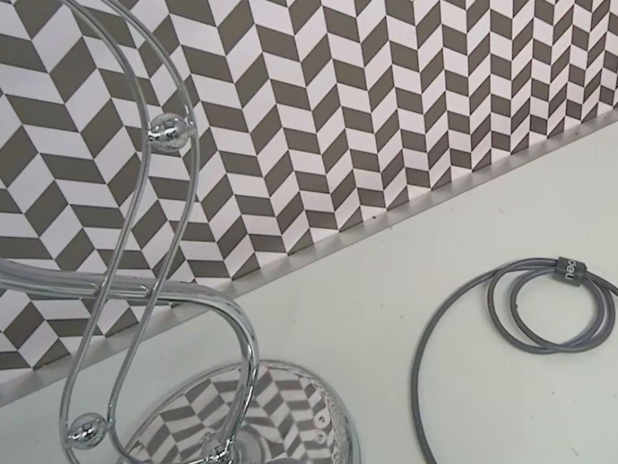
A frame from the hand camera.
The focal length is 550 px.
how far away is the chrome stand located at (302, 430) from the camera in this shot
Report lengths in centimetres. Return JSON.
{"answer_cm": 36}
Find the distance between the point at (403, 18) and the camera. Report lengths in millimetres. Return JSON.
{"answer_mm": 409}
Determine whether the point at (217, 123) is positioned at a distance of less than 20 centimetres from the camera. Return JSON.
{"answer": false}
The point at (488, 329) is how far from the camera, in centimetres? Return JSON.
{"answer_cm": 40}
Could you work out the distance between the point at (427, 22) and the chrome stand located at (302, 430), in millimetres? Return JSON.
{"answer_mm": 291}
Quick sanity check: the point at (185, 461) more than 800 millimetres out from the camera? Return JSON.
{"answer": false}
